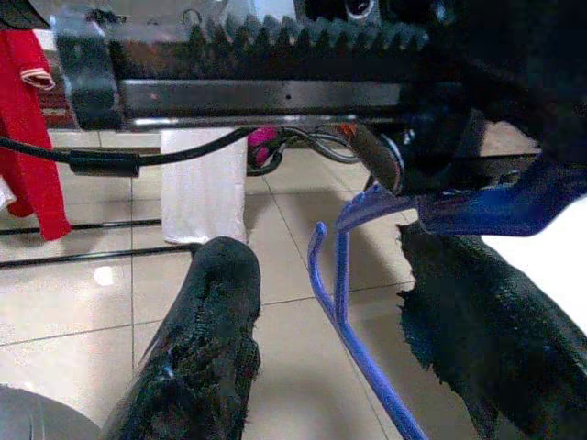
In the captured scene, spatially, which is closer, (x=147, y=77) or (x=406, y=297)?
(x=147, y=77)

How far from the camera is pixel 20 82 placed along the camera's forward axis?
0.780m

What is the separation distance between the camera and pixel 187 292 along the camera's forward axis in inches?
2.93

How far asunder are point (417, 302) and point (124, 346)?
96.9 cm

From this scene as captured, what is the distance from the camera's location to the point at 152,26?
0.048 m

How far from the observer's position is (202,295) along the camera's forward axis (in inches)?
2.91

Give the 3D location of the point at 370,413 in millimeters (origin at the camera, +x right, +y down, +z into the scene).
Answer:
(181, 477, 897)

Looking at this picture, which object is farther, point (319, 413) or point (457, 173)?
point (319, 413)

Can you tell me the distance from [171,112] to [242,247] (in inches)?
2.14

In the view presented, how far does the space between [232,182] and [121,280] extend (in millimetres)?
425

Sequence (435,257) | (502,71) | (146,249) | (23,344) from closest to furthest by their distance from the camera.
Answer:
1. (502,71)
2. (435,257)
3. (23,344)
4. (146,249)

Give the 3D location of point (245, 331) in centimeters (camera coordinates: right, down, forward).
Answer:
(-1.1, 2.5, 8.0)

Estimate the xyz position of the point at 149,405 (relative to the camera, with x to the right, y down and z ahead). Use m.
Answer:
(-0.021, 0.028, 0.055)

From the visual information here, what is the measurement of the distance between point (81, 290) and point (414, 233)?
1095 millimetres

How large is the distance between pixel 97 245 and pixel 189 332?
1.219m

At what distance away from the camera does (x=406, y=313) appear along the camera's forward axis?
0.089 meters

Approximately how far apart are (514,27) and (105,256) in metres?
1.216

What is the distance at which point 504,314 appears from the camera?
6.3 centimetres

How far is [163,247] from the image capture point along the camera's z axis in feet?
3.851

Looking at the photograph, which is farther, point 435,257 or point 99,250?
point 99,250

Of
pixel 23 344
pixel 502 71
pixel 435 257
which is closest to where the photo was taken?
pixel 502 71

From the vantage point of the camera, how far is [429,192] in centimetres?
6.2

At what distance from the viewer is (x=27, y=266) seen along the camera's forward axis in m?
1.008
